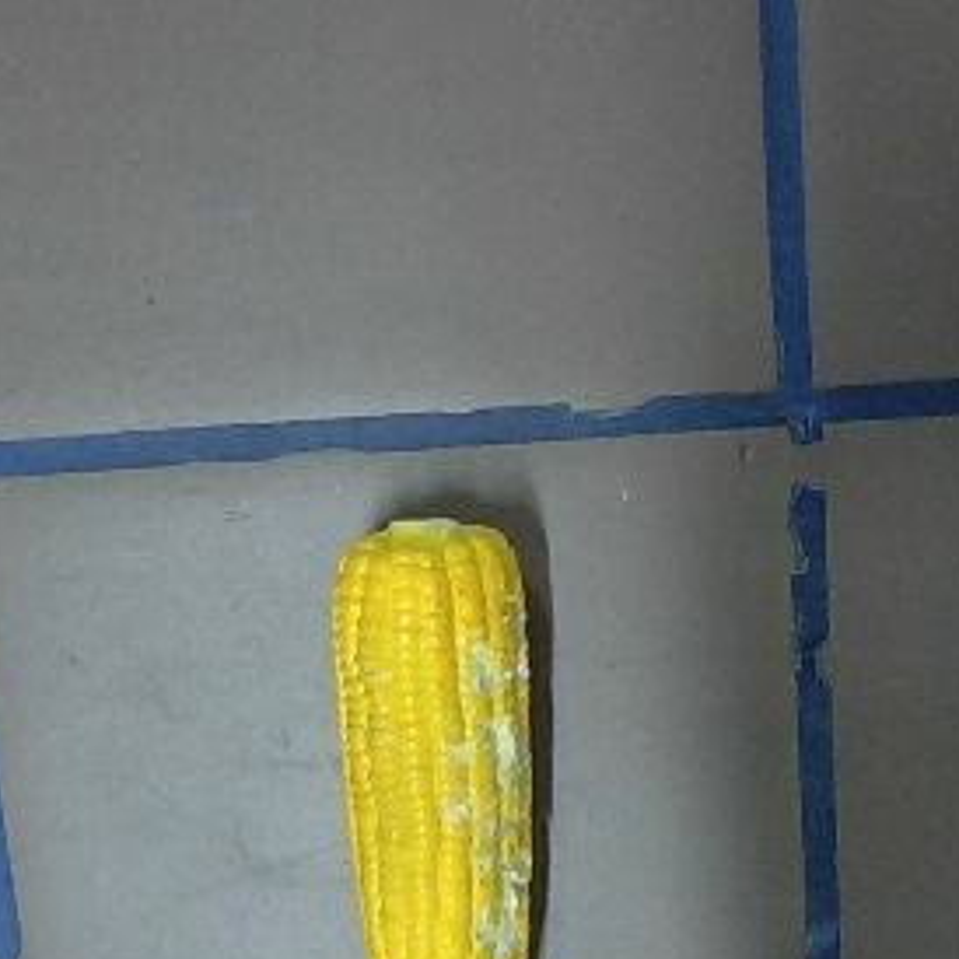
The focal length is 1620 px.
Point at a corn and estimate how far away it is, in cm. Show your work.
Position in the image: (428, 607)
Edge pixels: (350, 844), (528, 832)
Apparent span = sqrt((528 - 350)^2 + (844 - 832)^2) = 178 px
True span ≈ 4.7 cm
Depth = focal length * true span / apparent span = 1620 * 4.7 / 178 = 42.8 cm
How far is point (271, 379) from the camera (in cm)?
44.0
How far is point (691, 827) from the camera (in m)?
0.471
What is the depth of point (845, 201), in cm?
42.9
